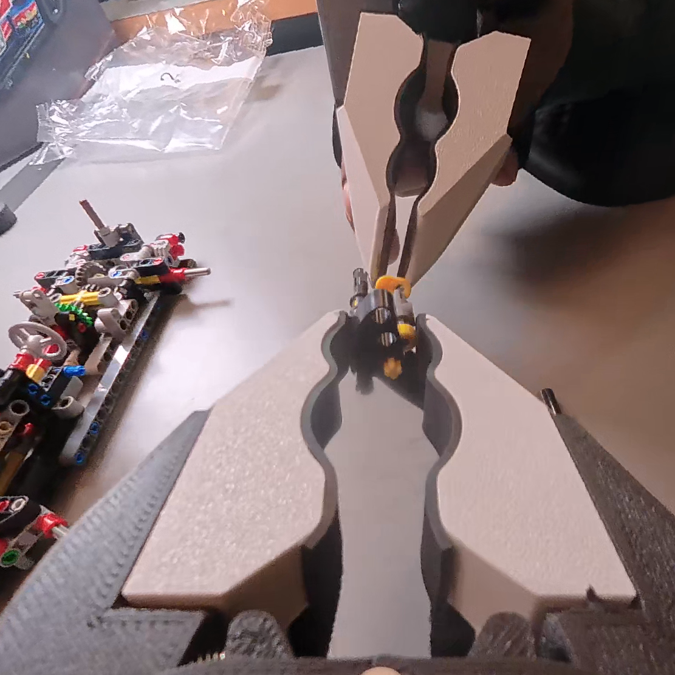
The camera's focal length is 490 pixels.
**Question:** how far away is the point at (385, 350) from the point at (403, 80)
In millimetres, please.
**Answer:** Around 102 millimetres.

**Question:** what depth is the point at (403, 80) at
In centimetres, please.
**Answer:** That's 17.7 centimetres.

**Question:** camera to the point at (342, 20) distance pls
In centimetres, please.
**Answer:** Its depth is about 18.7 centimetres.

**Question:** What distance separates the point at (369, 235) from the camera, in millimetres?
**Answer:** Depth: 167 millimetres.

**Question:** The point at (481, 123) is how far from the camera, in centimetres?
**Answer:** 16.9 centimetres, roughly.

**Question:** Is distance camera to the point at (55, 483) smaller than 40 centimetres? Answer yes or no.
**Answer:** yes

